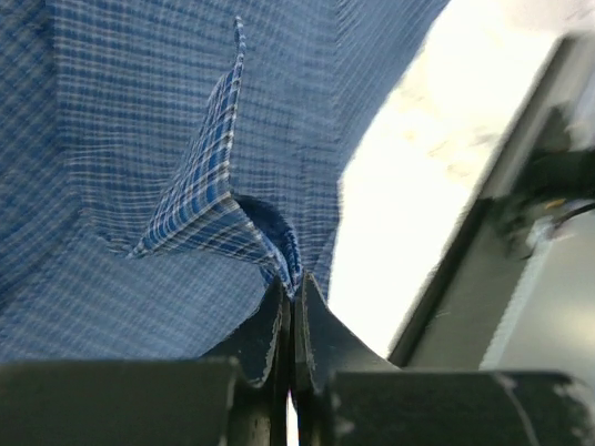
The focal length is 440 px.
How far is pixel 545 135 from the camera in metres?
0.509

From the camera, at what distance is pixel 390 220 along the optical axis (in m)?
0.391

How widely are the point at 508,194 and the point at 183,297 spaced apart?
0.375m

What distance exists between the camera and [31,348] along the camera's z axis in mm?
244

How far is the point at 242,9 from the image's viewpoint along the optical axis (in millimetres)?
271

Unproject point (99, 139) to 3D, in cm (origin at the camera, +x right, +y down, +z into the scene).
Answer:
(-11.3, -4.8, 24.7)

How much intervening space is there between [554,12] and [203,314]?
53.0 cm

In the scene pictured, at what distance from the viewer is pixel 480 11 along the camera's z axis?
1.446 ft

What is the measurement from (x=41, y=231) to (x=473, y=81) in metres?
0.408

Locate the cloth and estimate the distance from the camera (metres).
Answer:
[160, 129], 0.259 metres

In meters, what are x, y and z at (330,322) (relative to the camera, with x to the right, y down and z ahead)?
(0.007, 0.023, 0.099)

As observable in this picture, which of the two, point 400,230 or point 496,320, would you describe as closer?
point 400,230

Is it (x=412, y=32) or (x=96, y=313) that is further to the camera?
(x=412, y=32)

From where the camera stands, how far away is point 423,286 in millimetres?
422

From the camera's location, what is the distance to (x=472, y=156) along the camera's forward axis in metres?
0.448

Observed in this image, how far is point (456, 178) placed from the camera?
17.21 inches

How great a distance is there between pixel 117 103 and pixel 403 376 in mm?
254

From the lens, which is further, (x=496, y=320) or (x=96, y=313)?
(x=496, y=320)
